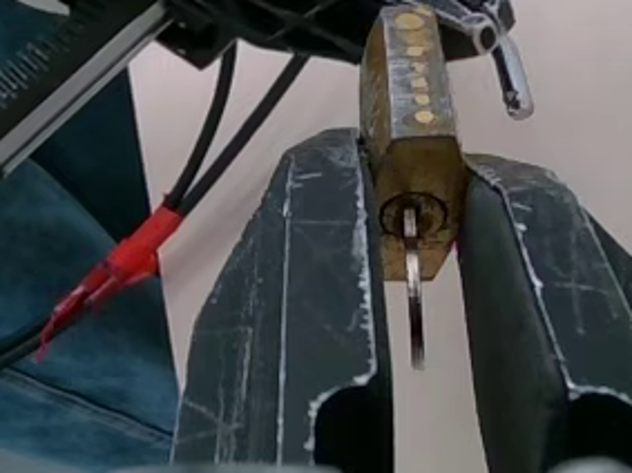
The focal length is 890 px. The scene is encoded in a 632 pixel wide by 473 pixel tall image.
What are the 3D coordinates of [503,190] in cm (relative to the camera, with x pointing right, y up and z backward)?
(1.8, 0.4, -8.3)

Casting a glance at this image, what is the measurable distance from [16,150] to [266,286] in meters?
0.097

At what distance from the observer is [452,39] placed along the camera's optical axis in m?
0.109

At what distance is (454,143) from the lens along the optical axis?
0.087m

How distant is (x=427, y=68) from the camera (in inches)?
3.69

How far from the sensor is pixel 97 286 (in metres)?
0.313

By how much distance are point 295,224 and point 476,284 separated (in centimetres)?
1.9

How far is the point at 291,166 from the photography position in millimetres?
87

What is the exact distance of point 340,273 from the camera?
0.228 ft

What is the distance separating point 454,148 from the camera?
0.087 metres

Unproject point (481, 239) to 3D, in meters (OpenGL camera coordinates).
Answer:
(0.016, 0.000, -0.085)

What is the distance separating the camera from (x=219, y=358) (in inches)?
2.58

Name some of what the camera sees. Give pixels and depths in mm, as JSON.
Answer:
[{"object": "shackle", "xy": [503, 65], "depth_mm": 114}]

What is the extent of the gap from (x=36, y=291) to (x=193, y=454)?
1.894 ft
